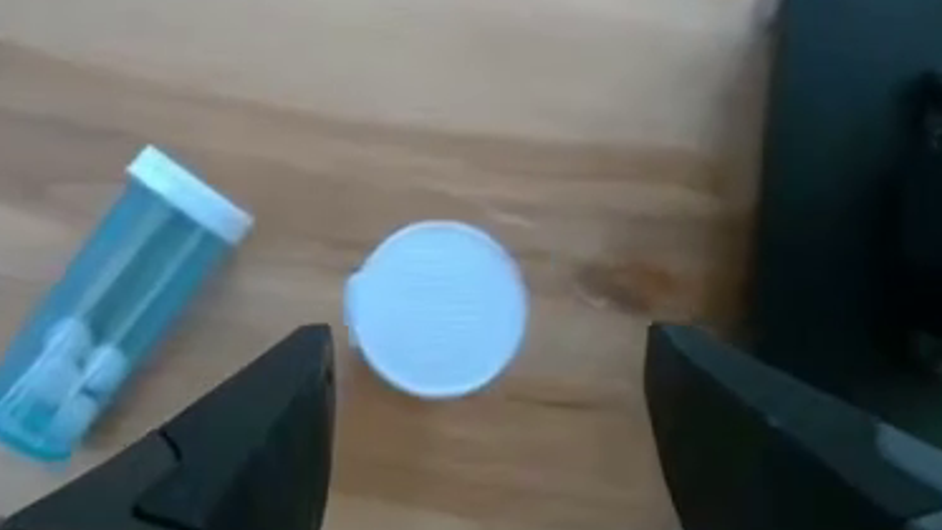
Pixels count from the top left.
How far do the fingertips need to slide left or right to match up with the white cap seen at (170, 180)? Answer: Close to 6.2 centimetres to the left.
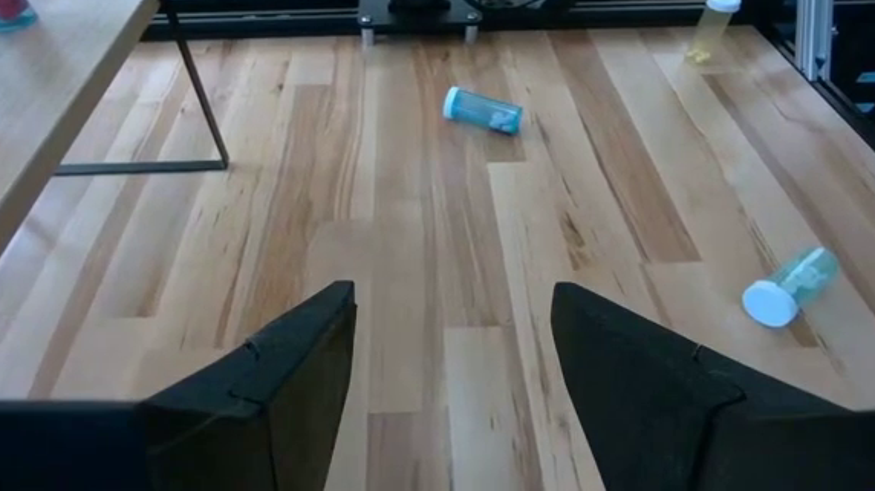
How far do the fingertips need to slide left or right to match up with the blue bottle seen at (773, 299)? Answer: Close to 19.6 centimetres to the right.
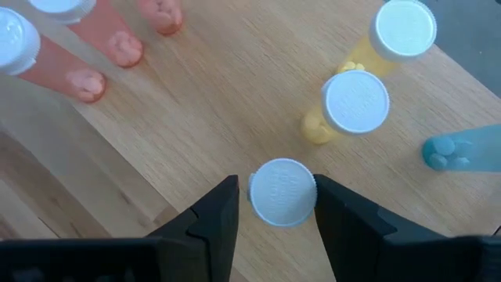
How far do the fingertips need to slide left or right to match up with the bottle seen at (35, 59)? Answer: Close to 10.6 centimetres to the left.
